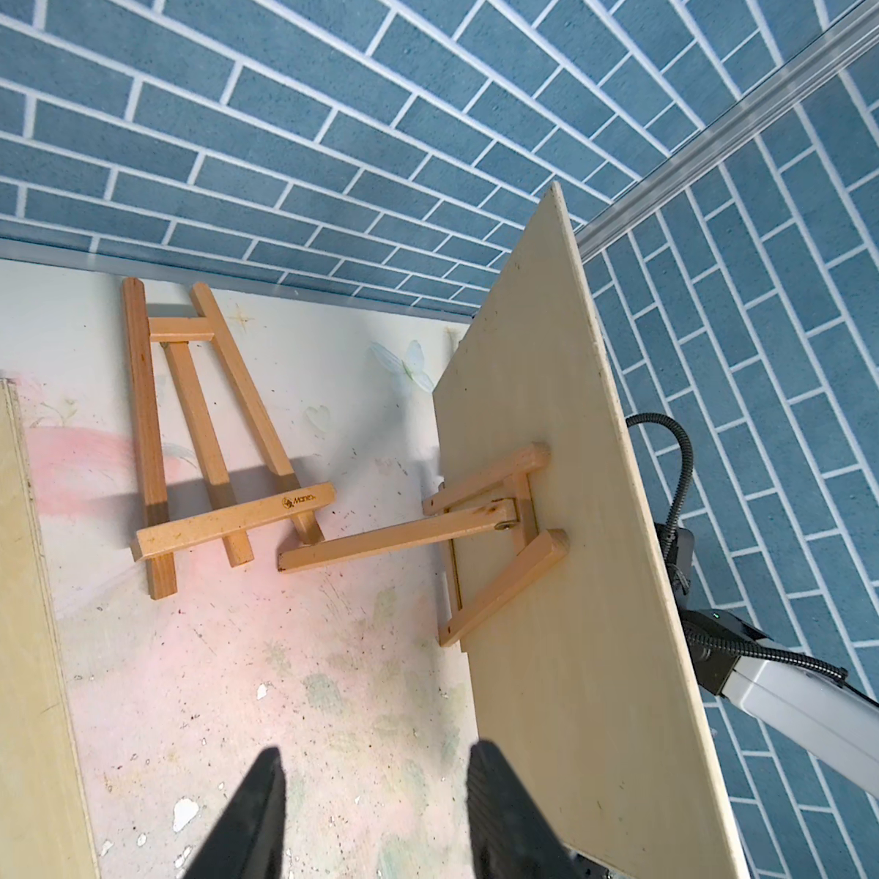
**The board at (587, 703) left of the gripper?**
No

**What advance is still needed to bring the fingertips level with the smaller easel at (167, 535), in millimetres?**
267 mm

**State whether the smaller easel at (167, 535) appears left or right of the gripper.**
Left

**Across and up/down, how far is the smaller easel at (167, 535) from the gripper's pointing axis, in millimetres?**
Left by 168 mm; down by 133 mm

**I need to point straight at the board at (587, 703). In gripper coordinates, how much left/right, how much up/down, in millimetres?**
Right by 142 mm; down by 194 mm

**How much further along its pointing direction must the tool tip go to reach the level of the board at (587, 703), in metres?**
0.168 m

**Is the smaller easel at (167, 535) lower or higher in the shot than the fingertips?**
Higher

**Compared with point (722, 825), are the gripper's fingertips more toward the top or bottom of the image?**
Top

